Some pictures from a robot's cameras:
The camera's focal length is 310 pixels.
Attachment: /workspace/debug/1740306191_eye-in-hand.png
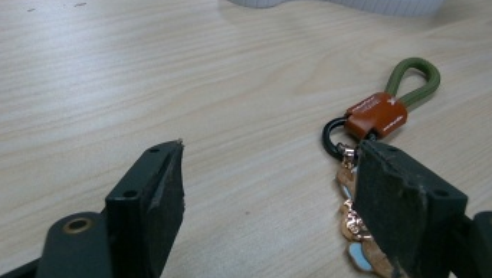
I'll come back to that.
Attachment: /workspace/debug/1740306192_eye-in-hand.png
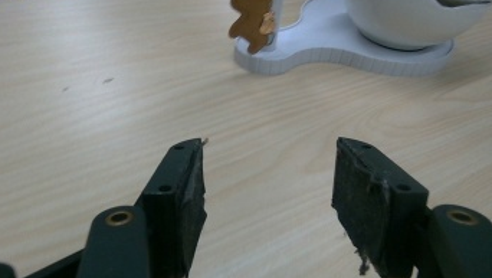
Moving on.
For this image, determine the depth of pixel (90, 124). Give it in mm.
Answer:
223mm
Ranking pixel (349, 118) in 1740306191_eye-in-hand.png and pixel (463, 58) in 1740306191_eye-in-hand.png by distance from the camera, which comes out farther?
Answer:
pixel (463, 58) in 1740306191_eye-in-hand.png
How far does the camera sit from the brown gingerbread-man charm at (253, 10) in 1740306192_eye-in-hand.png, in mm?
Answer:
254mm
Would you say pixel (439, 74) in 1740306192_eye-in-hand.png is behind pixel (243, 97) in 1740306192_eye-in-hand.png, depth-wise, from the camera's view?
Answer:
yes
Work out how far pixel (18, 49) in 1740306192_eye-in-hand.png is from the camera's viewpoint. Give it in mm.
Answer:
281mm
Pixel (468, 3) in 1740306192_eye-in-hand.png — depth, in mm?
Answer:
255mm
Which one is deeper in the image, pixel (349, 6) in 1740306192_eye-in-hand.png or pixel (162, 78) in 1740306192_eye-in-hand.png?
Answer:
pixel (349, 6) in 1740306192_eye-in-hand.png
